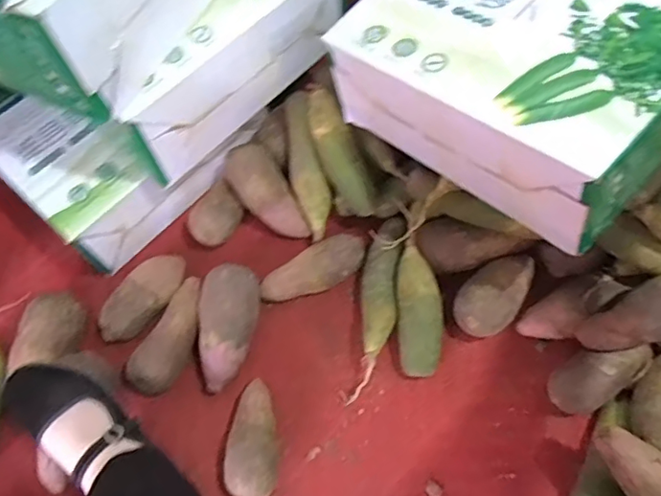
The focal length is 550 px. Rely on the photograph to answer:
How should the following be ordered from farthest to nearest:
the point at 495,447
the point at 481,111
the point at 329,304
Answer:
the point at 329,304 → the point at 495,447 → the point at 481,111

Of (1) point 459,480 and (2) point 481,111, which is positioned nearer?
(2) point 481,111

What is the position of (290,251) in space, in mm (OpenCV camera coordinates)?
(-59, 5, 820)

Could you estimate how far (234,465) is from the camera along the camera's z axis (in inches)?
26.10

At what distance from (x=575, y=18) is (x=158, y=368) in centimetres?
62.5

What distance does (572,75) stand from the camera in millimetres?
531

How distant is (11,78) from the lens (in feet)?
1.994

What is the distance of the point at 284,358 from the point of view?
30.23 inches

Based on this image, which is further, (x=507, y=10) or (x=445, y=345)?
(x=445, y=345)

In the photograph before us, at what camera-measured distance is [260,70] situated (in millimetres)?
718

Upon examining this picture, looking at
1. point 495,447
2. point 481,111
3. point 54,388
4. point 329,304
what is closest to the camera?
point 481,111

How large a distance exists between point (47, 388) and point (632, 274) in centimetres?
73.0

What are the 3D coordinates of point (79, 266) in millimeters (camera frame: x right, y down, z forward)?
(-380, 28, 840)

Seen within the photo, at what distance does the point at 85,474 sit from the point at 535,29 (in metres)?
0.677

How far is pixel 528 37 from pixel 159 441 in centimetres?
63.7

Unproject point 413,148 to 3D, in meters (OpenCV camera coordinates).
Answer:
(0.102, -0.122, 0.683)

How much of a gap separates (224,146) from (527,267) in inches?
18.67

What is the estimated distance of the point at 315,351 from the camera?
0.771m

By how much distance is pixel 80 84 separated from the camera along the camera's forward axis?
0.548 m

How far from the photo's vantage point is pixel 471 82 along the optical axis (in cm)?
55.3

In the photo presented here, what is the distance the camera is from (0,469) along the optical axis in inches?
27.79

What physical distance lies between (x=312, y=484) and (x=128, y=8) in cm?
59.0
